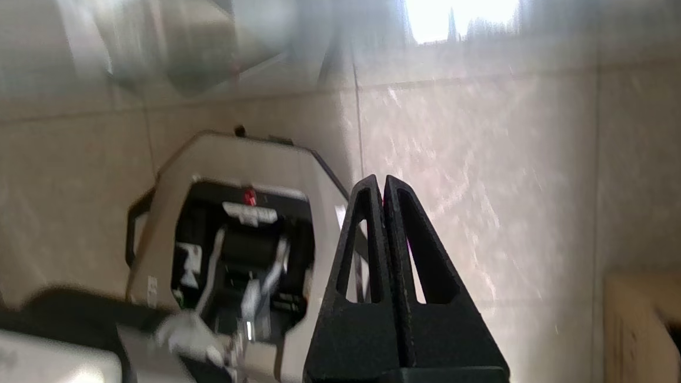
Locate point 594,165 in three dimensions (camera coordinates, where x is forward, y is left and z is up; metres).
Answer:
(0.903, -0.620, 0.065)

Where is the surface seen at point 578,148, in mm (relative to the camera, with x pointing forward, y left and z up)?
(905, -581, 105)

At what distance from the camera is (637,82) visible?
86.3 cm

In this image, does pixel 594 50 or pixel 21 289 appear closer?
pixel 594 50

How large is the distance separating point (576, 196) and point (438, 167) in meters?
0.345

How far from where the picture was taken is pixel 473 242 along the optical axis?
0.978 m

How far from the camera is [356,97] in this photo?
979 mm

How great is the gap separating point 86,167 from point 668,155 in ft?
5.046

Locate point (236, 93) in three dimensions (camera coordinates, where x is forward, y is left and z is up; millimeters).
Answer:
(1014, 276, 258)

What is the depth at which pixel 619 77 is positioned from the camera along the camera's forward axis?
869 mm

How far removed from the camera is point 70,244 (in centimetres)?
115.9

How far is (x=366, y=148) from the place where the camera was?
3.282ft

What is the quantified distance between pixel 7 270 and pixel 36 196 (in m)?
0.282

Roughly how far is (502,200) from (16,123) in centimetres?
139.1

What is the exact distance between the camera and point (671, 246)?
0.892 m

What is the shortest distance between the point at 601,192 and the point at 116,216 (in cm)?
132.5

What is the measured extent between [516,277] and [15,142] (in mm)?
1479

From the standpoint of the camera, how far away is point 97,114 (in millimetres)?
1078

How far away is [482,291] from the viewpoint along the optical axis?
99.3 centimetres
